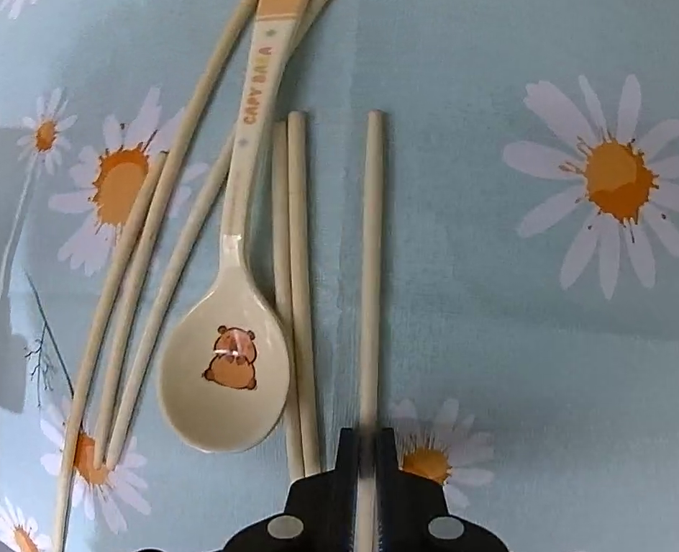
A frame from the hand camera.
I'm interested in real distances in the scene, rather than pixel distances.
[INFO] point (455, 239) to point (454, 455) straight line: 63 mm.
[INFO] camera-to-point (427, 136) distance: 117 mm.
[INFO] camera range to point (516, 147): 113 mm.
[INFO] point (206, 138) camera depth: 130 mm.
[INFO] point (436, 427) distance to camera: 120 mm.
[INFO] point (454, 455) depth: 119 mm.
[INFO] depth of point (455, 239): 117 mm.
